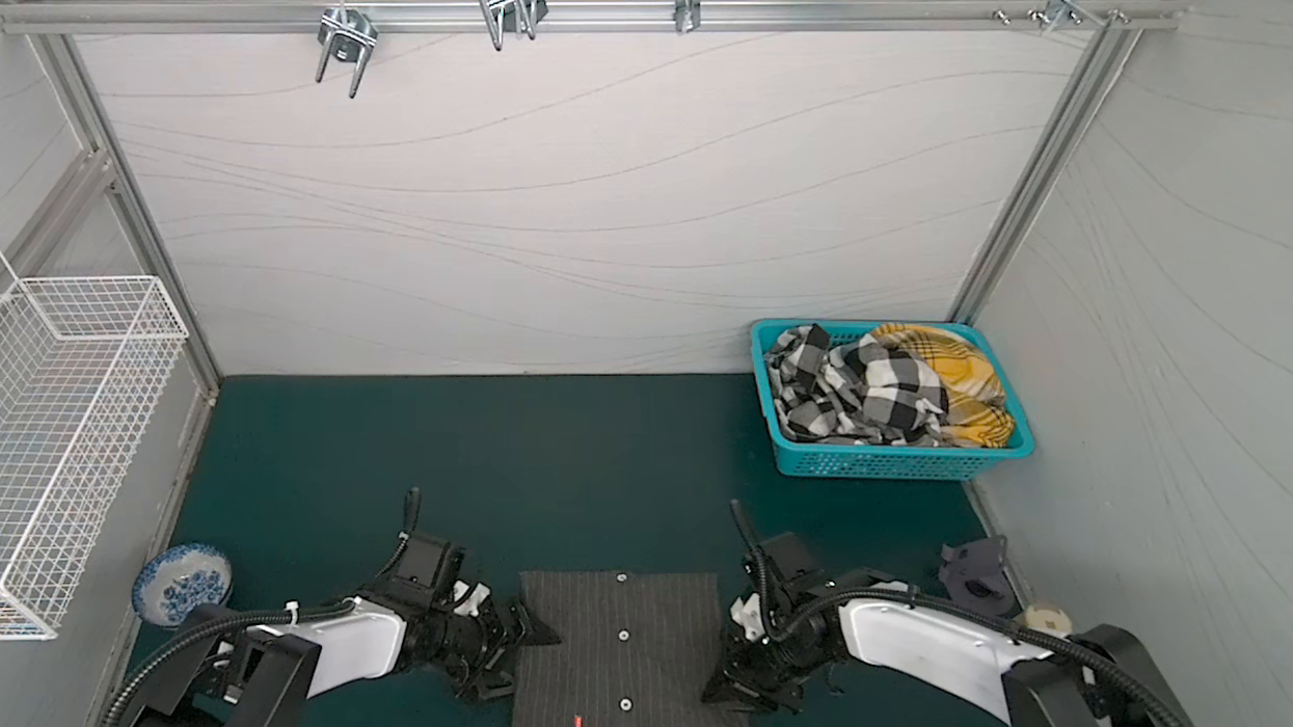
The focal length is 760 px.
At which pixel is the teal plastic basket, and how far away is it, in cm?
(795, 459), 107.0 cm
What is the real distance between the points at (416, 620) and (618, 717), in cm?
28.9
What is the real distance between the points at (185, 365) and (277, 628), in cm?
83.7
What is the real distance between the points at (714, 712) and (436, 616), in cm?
34.0
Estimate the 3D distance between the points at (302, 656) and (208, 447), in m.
0.771
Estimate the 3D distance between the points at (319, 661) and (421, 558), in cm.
27.1
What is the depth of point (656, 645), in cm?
92.4
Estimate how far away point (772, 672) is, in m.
0.781
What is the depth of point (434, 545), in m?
0.789
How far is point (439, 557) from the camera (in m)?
0.773
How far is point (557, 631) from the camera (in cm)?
92.8
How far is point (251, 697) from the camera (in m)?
0.476
